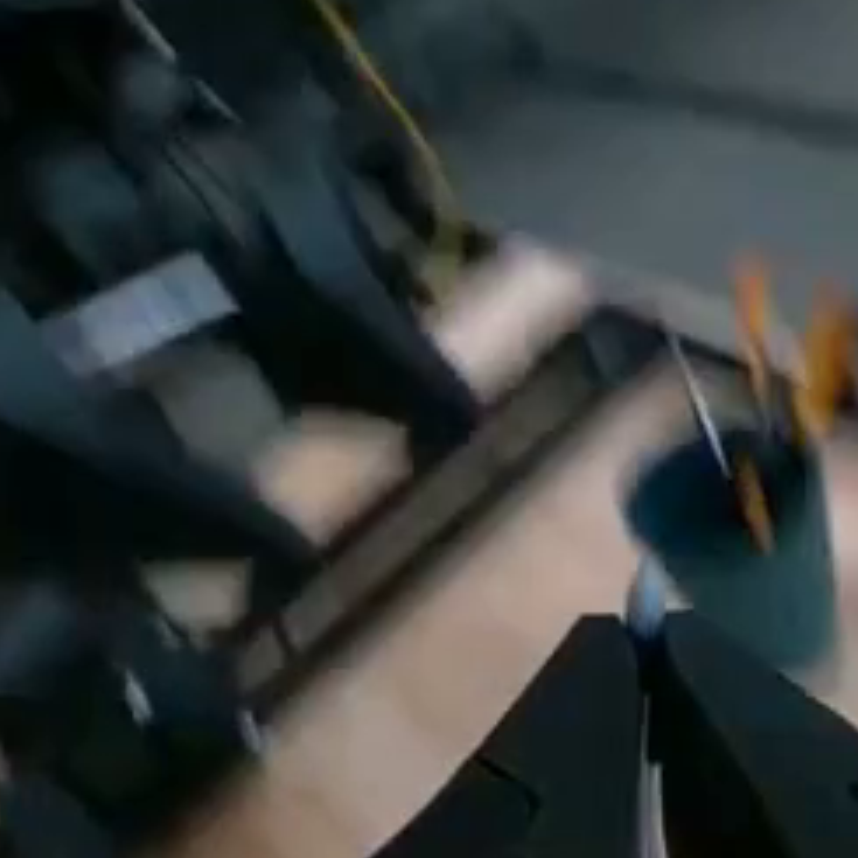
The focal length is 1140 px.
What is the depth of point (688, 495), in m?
0.465
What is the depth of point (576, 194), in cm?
260.7
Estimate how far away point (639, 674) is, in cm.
9.2
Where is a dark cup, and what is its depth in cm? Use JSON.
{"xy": [761, 593], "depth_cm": 43.2}
